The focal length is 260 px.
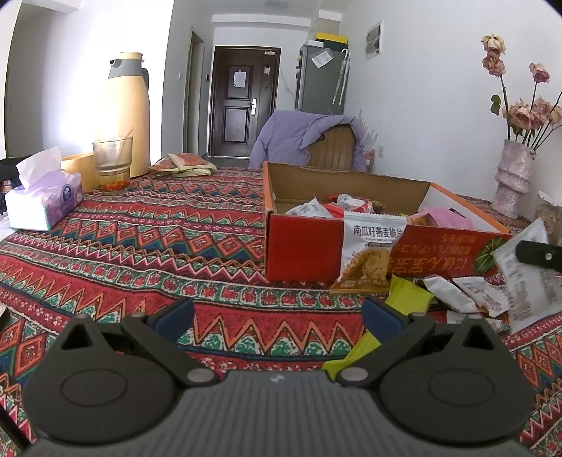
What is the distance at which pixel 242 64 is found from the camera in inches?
155.31

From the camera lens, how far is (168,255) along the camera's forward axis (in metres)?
0.264

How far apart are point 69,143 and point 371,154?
329.2 cm

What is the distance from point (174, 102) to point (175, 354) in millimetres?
3205

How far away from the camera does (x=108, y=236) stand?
0.291 m

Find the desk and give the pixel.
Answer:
[141,246]

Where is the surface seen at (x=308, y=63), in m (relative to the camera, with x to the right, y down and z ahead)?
(0.347, -1.979, 2.570)

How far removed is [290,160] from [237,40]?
4.022 m

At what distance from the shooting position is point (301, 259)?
23.8 cm

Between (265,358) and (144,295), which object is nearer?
(265,358)

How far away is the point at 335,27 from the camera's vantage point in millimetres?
2795

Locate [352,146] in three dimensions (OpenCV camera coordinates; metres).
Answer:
(0.358, -0.424, 1.185)

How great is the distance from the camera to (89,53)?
1.816 metres

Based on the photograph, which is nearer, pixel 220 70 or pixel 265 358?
pixel 265 358

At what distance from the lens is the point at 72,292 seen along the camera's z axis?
0.191m

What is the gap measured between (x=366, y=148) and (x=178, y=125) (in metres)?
2.249

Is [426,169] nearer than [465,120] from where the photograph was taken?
No

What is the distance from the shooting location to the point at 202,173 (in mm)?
571
